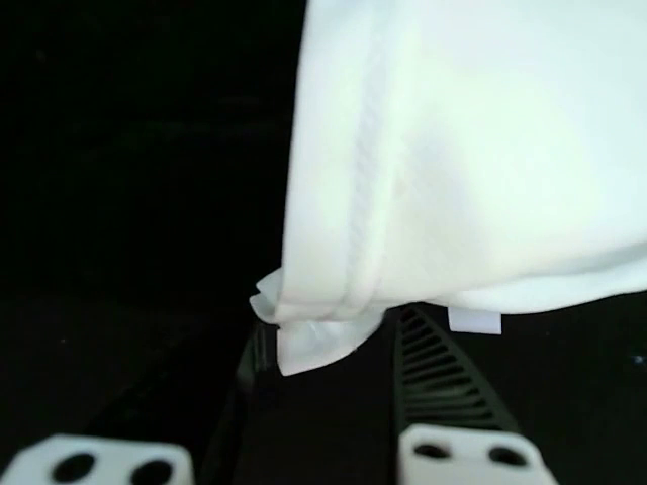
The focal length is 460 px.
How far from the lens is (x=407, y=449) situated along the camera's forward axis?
0.240 feet

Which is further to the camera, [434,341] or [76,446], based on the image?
[434,341]

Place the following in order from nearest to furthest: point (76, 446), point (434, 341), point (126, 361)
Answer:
point (76, 446)
point (434, 341)
point (126, 361)

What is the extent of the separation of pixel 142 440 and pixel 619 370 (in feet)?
0.464

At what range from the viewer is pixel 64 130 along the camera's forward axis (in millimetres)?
116

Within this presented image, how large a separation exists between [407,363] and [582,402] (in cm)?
8.9

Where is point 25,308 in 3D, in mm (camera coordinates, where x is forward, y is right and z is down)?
(137, -85, 21)

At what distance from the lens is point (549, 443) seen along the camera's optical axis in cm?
15.6

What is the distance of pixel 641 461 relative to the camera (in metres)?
0.160

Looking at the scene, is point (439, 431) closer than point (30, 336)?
Yes

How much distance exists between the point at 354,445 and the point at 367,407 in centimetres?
1.4

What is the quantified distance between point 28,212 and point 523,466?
128 millimetres

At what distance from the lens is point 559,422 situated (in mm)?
152

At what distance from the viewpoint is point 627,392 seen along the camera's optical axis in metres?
0.147

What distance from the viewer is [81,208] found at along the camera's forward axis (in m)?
0.124

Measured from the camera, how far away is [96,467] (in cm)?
6.8

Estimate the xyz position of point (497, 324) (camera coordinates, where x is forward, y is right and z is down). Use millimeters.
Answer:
(136, 54, 26)
